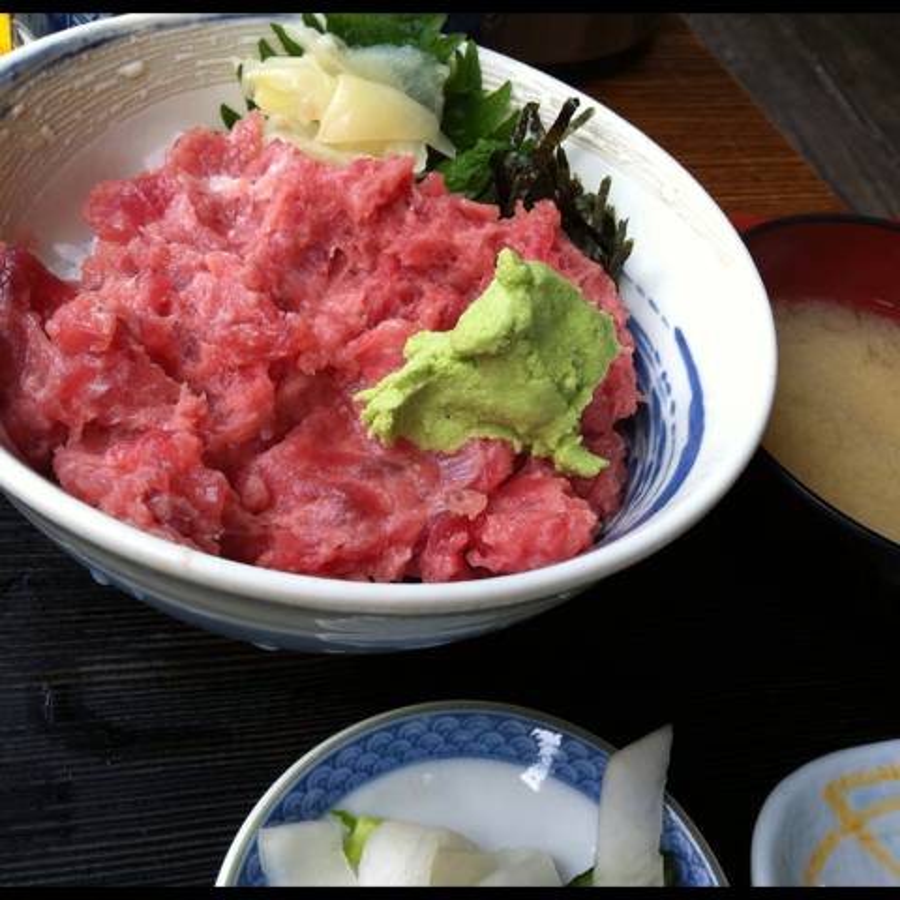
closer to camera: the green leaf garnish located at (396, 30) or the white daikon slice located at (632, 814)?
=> The white daikon slice.
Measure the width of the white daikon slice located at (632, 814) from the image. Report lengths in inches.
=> Approx. 0.5 inches.
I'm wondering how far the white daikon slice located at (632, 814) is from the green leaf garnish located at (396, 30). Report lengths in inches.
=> Approx. 8.3 inches.
